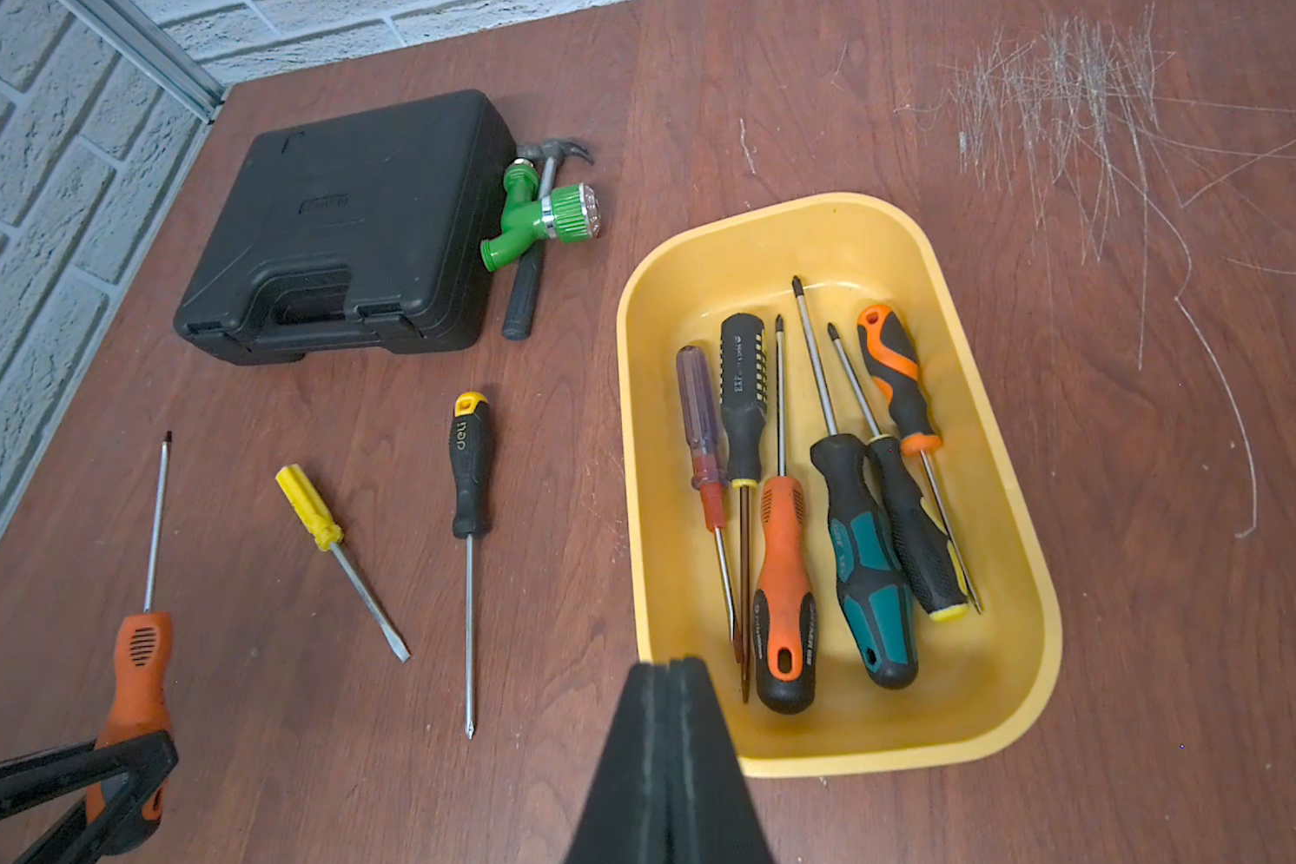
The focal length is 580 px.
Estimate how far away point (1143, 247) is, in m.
0.330
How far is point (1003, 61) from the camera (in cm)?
41.1
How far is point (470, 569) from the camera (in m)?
0.350
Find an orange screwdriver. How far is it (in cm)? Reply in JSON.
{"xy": [139, 715], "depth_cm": 25.1}
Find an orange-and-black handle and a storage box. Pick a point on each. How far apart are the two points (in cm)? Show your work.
Orange-and-black handle: at (886, 346), depth ≈ 31.3 cm
Storage box: at (846, 241), depth ≈ 33.1 cm
Offset across the image ≈ 5.8 cm
Depth offset = 33.1 - 31.3 = 1.8 cm
Total distance = √(offset across the image² + depth offset²) = √(5.8² + 1.8²) = 6.1 cm
